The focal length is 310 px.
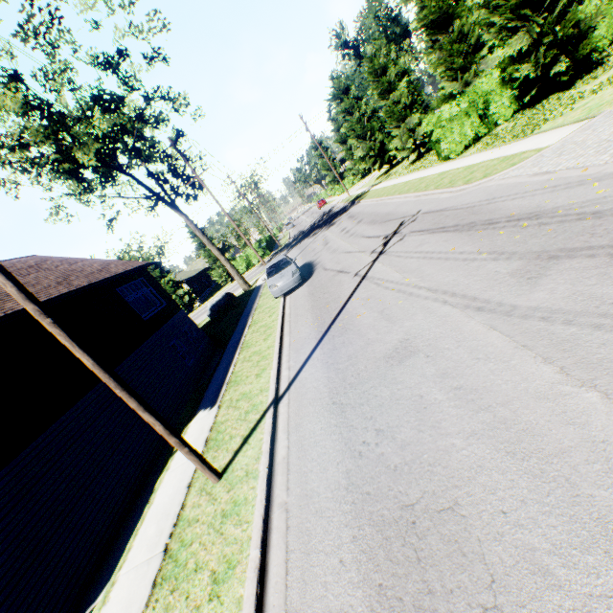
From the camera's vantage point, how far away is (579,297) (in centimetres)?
430

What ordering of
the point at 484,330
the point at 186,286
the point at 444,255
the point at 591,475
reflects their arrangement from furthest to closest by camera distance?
the point at 186,286 → the point at 444,255 → the point at 484,330 → the point at 591,475

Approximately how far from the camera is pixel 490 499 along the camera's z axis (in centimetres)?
298

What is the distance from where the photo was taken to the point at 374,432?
4.61 meters

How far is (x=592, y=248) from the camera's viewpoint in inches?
194

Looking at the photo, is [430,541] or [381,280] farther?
[381,280]

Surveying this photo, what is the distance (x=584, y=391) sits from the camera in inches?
128

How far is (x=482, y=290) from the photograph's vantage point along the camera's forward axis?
19.2 feet

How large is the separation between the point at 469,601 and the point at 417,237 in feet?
32.5

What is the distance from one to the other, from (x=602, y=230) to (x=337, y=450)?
5710 millimetres

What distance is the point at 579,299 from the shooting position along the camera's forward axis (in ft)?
14.0

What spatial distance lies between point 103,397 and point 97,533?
4.29 m

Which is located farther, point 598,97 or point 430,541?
point 598,97

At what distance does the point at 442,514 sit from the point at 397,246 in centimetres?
944

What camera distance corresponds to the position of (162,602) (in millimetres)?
4309

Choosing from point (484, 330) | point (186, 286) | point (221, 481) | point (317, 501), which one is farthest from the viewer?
point (186, 286)

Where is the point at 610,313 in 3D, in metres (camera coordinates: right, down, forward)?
(3.77, 0.09, 3.80)

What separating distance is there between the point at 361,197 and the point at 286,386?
28279 millimetres

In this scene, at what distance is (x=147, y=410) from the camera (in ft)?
17.6

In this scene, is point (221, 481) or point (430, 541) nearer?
point (430, 541)

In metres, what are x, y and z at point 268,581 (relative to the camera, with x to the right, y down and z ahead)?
(-0.46, 3.35, 3.73)

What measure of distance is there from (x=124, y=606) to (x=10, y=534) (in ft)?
15.0

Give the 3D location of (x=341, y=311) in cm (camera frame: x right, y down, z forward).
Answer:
(108, 16, 945)
